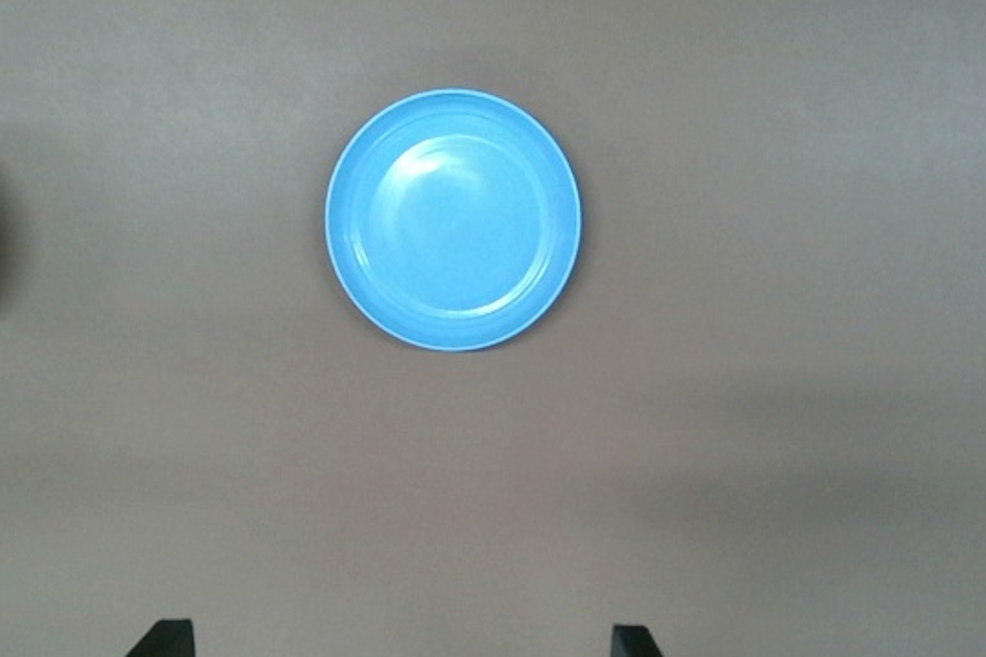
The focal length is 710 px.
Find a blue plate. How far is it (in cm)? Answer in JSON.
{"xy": [454, 205], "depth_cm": 55.7}
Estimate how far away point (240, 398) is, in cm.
61.6
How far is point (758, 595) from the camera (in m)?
0.610
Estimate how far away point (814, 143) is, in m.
0.533
